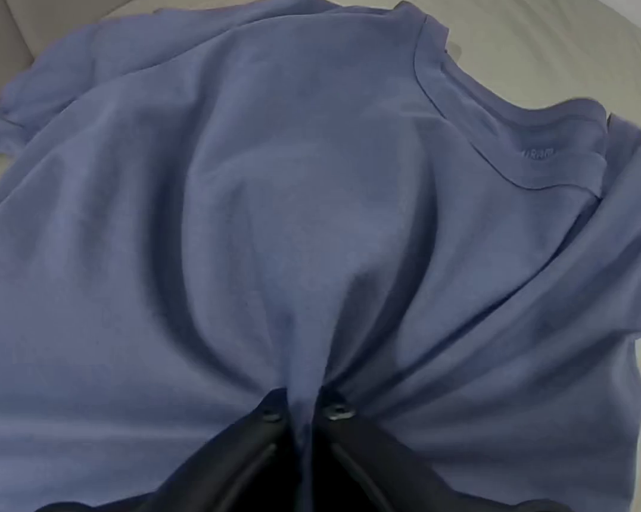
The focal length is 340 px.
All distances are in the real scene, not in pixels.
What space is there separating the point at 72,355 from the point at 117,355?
2.2 cm

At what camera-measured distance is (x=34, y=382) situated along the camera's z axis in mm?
100

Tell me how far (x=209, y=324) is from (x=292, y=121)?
9.4 centimetres

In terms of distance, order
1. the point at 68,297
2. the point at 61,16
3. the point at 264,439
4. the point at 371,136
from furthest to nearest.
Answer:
the point at 61,16 → the point at 371,136 → the point at 68,297 → the point at 264,439

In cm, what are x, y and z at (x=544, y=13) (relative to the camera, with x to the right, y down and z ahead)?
(27.8, -29.3, 28.5)

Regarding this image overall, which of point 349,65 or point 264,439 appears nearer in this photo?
point 264,439

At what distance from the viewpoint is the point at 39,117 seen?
162mm

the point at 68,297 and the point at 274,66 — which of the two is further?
the point at 274,66

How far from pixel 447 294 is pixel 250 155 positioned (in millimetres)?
95

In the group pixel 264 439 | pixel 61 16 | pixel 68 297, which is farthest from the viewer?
pixel 61 16

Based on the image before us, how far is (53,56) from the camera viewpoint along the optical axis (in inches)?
6.97

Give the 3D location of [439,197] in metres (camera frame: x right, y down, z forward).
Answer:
(0.051, -0.025, 0.139)

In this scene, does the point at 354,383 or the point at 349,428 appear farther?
the point at 354,383

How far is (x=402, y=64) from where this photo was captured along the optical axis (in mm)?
175

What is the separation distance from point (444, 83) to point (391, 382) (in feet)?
0.55

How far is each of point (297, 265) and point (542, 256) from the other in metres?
0.11

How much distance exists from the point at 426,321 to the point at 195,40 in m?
0.21

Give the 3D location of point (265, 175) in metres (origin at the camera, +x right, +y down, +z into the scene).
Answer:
(-0.021, -0.031, 0.127)

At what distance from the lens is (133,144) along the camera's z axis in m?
0.13

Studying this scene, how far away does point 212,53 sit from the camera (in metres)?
0.15

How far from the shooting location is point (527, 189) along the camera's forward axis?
0.497 feet

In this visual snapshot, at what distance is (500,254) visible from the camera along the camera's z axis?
0.427ft

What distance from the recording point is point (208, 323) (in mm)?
113
